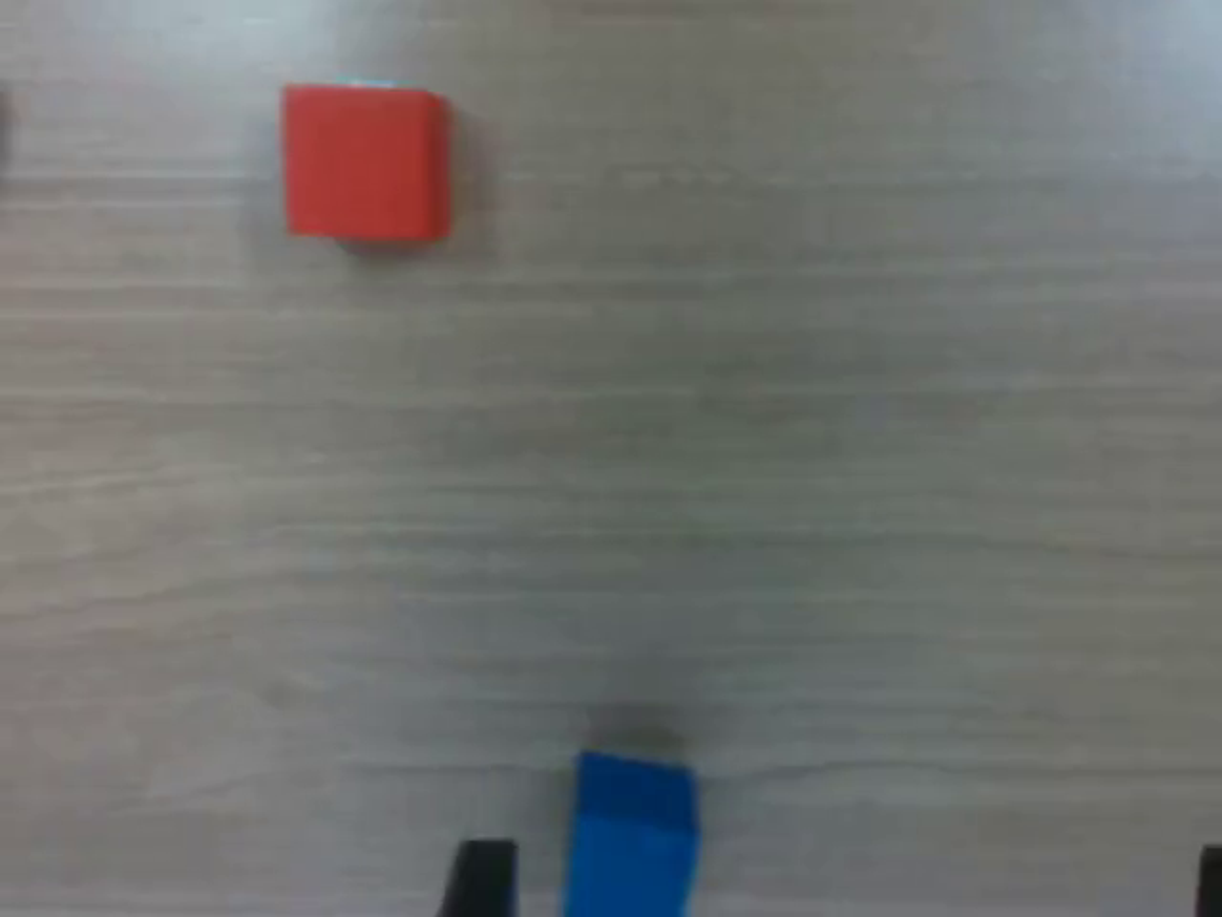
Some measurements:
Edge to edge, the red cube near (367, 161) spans 3.2 cm.
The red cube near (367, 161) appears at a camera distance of 20.5 cm.
